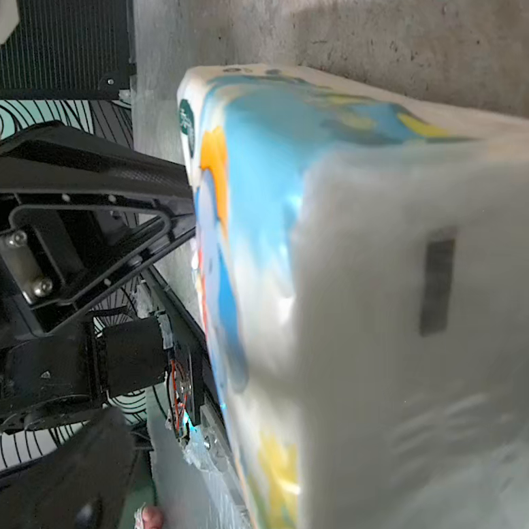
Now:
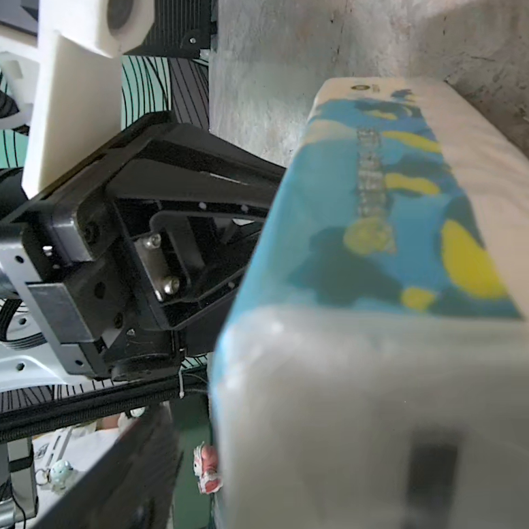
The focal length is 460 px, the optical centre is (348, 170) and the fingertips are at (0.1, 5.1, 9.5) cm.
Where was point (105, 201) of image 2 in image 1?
out of view
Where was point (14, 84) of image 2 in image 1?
out of view
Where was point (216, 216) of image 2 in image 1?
[92, 210]
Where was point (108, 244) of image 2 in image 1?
out of view
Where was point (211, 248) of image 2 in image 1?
[94, 252]
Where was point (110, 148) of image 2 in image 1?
out of view
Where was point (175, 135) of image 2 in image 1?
[54, 137]
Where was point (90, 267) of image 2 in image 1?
out of view
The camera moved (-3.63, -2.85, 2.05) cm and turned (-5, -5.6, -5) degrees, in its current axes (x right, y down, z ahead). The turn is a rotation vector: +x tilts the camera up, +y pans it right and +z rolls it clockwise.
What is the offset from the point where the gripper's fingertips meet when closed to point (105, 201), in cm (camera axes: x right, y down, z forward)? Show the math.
In image 1: out of view, so can't triangulate
Depth ≈ 16.8 cm
Right of the camera = (x - centre x) · depth / focal length = (105 - 348) · 16.8 / 460 = -8.9 cm
Down from the camera = (y - centre y) · depth / focal length = (201 - 170) · 16.8 / 460 = 1.1 cm
Offset = (right, down, depth) - fingertips = (-8.9, 1.1, 16.8) - (0.1, 5.1, 9.5) = (-9.0, -4.0, 7.3) cm
Between the fingers? no
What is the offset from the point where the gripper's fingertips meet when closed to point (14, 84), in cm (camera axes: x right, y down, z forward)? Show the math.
In image 1: out of view, so can't triangulate
Depth ≈ 16.8 cm
Right of the camera ≈ -12.3 cm
Down from the camera ≈ -3.0 cm
Offset = (right, down, depth) - fingertips = (-12.3, -3.0, 16.8) - (0.1, 5.1, 9.5) = (-12.4, -8.1, 7.3) cm
Between the fingers? no
